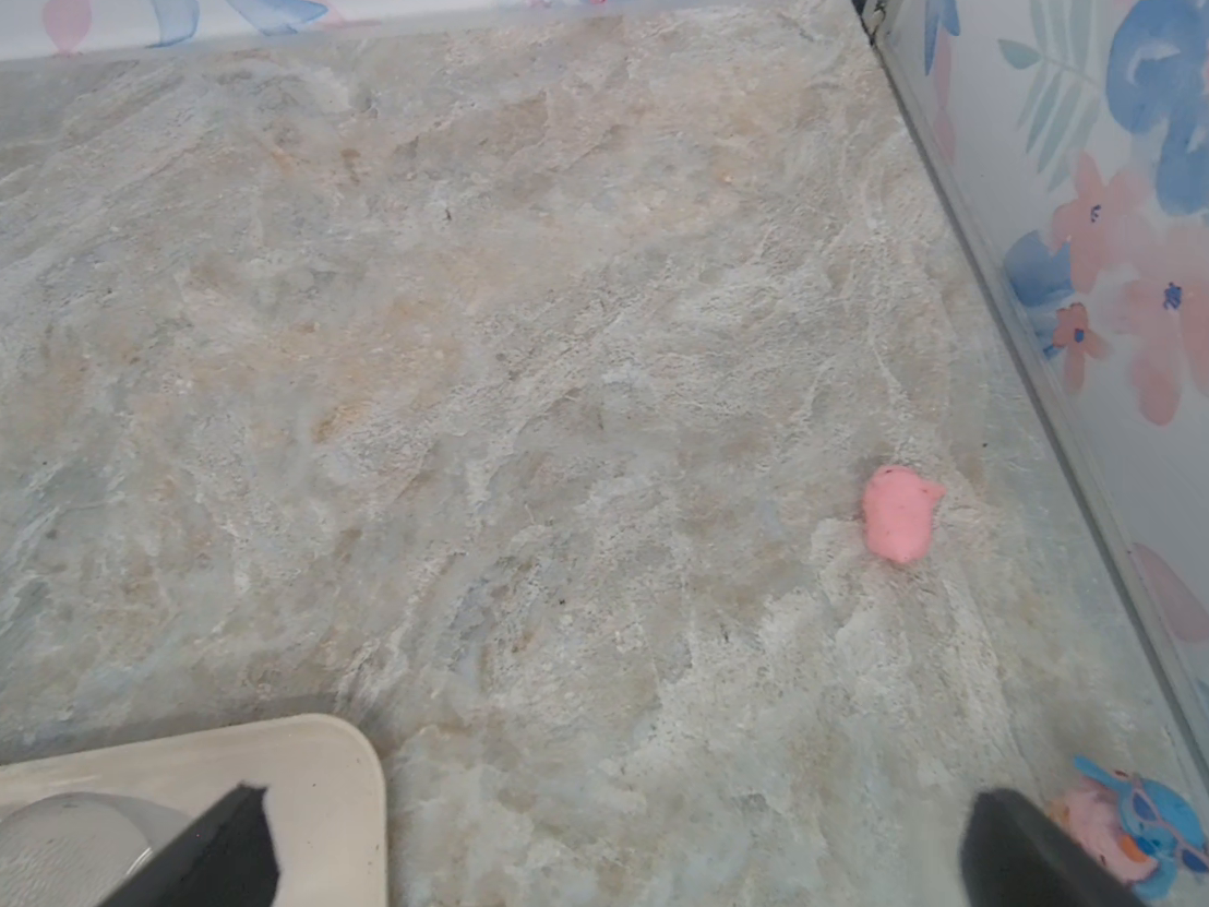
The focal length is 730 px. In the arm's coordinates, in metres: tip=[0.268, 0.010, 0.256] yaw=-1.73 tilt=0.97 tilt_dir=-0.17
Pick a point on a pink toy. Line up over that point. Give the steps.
Pink toy: pixel (899, 500)
Going straight down, the gripper lands at: (606, 840)
Error right in the image ~ 0.140 m
Error up in the image ~ 0.132 m
Image right, in the arm's axes = (cos(yaw), sin(yaw)) = (cos(-1.73), sin(-1.73)) = (-0.159, -0.987)
Image up, in the arm's axes = (-sin(yaw), cos(yaw)) = (0.987, -0.159)
Move = error right * image right + error up * image up = 0.140 * (-0.159, -0.987) + 0.132 * (0.987, -0.159) = (0.108, -0.159) m
Target = tip + move = (0.268, 0.010) + (0.108, -0.159) = (0.376, -0.149) m
Length of the move = sqrt(0.108**2 + (-0.159)**2) = 0.192 m
Already lined up (within 0.02 m)? 0.192 >= 0.02, so no
